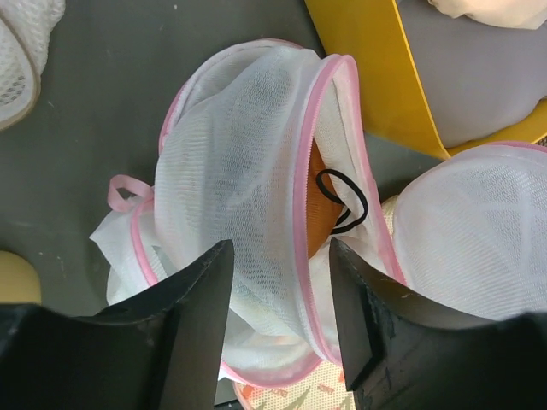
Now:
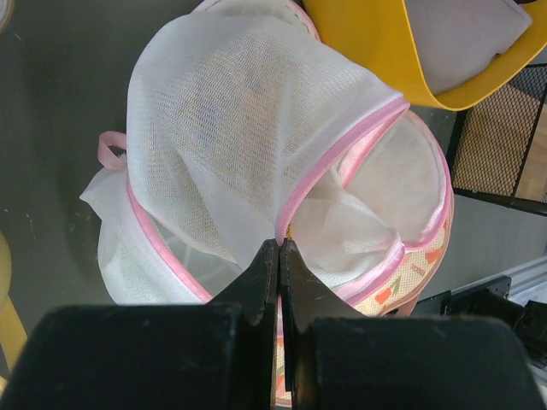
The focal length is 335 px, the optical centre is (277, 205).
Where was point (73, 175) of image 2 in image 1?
[97, 222]
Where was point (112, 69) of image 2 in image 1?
[133, 126]
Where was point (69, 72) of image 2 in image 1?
[94, 131]
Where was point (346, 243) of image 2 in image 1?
hidden
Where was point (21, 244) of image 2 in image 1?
[53, 282]
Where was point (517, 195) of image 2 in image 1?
out of view
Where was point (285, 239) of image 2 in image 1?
moved
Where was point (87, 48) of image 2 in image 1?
[110, 108]
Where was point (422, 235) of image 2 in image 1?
hidden
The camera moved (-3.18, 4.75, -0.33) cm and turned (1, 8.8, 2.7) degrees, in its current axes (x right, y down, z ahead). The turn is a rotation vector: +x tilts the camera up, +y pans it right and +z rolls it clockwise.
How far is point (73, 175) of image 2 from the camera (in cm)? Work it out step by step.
In image 1: (97, 222)
Lens distortion: small
With the camera's turn undone = (97, 222) rotated by (-1, -8.8, -2.7) degrees = (25, 241)
Disparity in y = 241 - 175 = 66 px
Pixels from centre = 241 - 205 = 36 px
Depth = (focal length * move down - pixels from centre * move ahead) / disparity = (335 * 4.75 - 36 * (-0.33)) / 66 = (1591.25 - (-11.88)) / 66 = 1603.13 / 66 = 24.3 cm
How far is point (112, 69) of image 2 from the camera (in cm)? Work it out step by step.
In image 1: (133, 126)
Lens distortion: small
With the camera's turn undone = (133, 126) rotated by (-1, -8.8, -2.7) degrees = (64, 134)
Disparity in y = 134 - 69 = 65 px
Pixels from centre = 134 - 205 = -71 px
Depth = (focal length * move down - pixels from centre * move ahead) / disparity = (335 * 4.75 - (-71) * (-0.33)) / 65 = (1591.25 - 23.43) / 65 = 1567.82 / 65 = 24.1 cm
